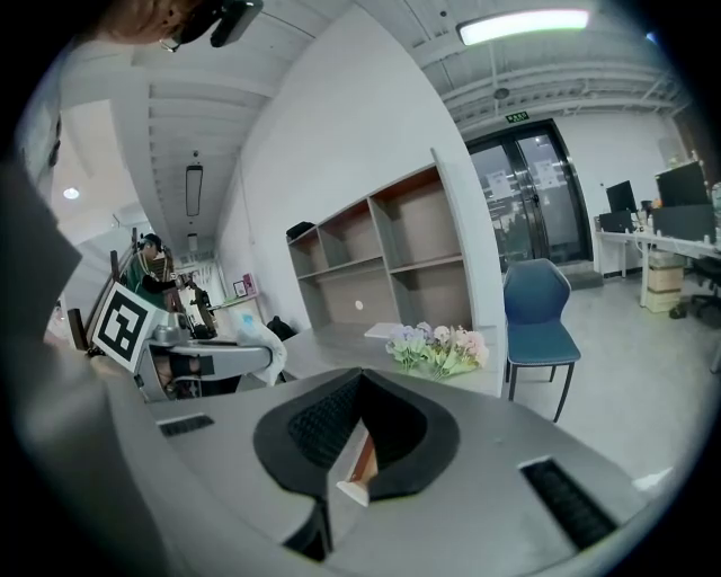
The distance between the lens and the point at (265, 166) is 45.6 inches.
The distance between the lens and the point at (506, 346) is 28.5 inches.
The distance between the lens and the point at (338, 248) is 32.7 inches.
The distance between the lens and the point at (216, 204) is 95.9 inches.
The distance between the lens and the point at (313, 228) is 30.3 inches.
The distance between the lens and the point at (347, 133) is 25.3 inches.
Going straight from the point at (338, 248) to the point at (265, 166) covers 44.7 inches.
